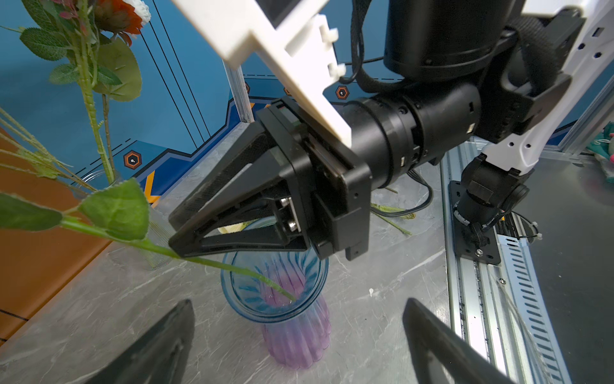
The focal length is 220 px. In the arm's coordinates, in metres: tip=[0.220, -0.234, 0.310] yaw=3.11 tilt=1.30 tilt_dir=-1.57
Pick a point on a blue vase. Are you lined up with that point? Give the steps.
Blue vase: pixel (299, 343)
Where the gripper would land if lowered straight down: below the image
Gap right in the image ≈ -0.021 m
Gap up in the image ≈ 0.040 m
Image right, in the arm's axes = (cos(yaw), sin(yaw)) = (cos(3.11), sin(3.11)) = (-1.000, 0.032)
Image up, in the arm's axes = (-sin(yaw), cos(yaw)) = (-0.032, -1.000)
Move = gap right · image right + gap up · image up = -0.021 · (-1.000, 0.032) + 0.040 · (-0.032, -1.000) = (0.020, -0.041) m
Goal = tip + move = (0.220, -0.234) + (0.020, -0.041) = (0.240, -0.275) m
Length of the move = √(0.020² + (-0.041)²) = 0.046 m
Lined up (within 0.02 m)? 0.046 ≥ 0.02, so no
